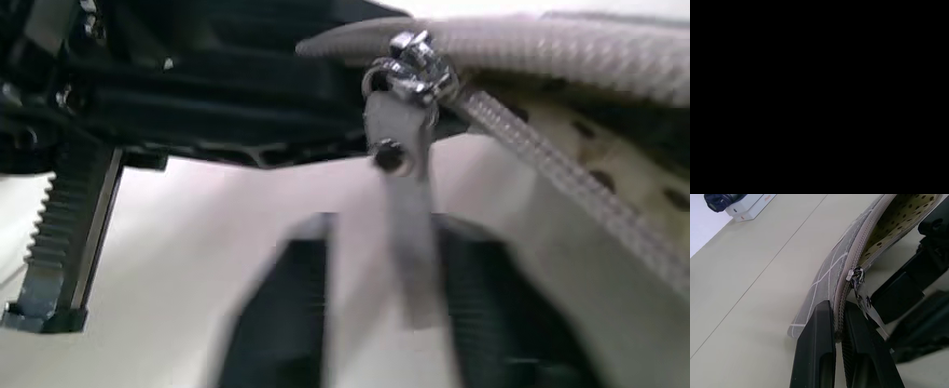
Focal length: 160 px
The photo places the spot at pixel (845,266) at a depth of 0.08 metres.
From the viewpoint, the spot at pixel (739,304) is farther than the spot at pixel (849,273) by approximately 0.19 metres.
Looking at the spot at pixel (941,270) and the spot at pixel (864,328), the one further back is the spot at pixel (941,270).
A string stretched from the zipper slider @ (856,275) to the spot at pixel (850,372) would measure 0.05 metres.
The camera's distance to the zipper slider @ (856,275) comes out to 0.08 metres.
